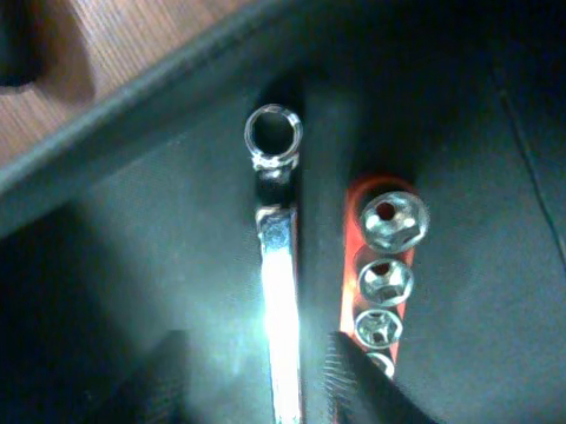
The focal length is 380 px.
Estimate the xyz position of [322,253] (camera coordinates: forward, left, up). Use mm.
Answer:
(118, -12, -13)

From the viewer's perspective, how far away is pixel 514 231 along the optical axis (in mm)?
112

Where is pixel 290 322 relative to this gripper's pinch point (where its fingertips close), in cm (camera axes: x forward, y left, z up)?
(2.1, -0.9, 0.1)

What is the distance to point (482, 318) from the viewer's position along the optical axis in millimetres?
121

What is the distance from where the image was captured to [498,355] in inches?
4.93

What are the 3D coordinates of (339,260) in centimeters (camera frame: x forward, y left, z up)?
(11.8, -1.7, -1.5)

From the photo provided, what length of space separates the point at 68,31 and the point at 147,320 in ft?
0.311

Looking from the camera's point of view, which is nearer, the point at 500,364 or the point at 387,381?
the point at 387,381

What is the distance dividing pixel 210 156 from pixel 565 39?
0.094m

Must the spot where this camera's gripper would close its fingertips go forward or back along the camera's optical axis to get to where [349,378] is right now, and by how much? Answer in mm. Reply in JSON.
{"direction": "back", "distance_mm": 18}

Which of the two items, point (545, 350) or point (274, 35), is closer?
point (274, 35)

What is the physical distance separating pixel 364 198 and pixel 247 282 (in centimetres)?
4.8

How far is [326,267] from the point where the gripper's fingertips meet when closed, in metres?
0.036

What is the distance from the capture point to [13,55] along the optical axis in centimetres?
9.6

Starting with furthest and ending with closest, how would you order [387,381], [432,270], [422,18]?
1. [432,270]
2. [422,18]
3. [387,381]

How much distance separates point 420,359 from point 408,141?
0.236 feet

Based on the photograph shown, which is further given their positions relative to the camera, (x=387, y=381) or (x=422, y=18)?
(x=422, y=18)

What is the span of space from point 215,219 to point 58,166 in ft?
0.172

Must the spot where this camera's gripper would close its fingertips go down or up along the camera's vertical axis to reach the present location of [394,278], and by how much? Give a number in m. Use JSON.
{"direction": "up", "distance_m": 0.018}

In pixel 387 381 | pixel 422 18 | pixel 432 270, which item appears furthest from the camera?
pixel 432 270

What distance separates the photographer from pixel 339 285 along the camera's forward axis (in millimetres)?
121

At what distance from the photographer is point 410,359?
0.128m

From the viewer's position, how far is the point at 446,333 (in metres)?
0.124

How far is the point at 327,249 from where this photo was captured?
117 mm

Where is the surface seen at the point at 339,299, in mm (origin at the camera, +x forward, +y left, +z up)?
(123, -18, -28)

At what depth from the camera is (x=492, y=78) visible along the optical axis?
0.327ft

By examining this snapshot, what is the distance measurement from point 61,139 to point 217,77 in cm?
5.3
